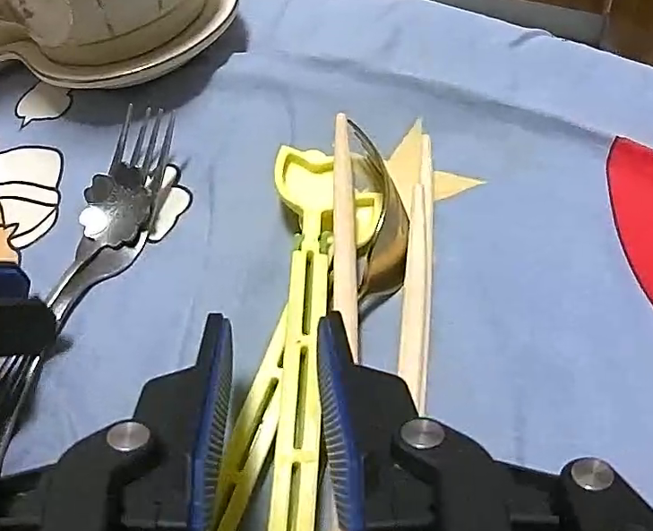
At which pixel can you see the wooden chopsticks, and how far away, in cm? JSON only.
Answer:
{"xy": [344, 239], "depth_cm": 15.2}

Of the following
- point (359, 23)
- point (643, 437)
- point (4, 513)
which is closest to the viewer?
point (4, 513)

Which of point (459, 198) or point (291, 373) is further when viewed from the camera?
point (459, 198)

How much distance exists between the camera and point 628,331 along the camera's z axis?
0.474 ft

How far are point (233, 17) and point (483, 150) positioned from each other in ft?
0.376

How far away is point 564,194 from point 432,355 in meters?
0.073

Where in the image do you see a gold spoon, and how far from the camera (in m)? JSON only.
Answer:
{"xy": [384, 221], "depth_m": 0.161}

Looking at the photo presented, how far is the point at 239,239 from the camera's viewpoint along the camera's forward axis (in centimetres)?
17.0

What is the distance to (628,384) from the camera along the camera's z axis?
0.136 meters

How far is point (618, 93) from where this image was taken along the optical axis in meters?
0.198

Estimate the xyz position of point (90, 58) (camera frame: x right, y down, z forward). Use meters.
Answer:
(-0.091, -0.080, 0.190)

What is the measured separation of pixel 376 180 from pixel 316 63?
0.070 meters

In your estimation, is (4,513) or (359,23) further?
(359,23)

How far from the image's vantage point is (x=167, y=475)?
75 mm

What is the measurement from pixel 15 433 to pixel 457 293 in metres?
0.134

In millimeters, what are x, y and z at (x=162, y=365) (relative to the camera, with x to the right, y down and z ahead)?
(-45, 29, 149)

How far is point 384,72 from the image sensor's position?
0.664 feet

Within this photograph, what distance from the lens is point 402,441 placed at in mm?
81

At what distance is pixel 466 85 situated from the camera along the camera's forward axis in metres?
0.197
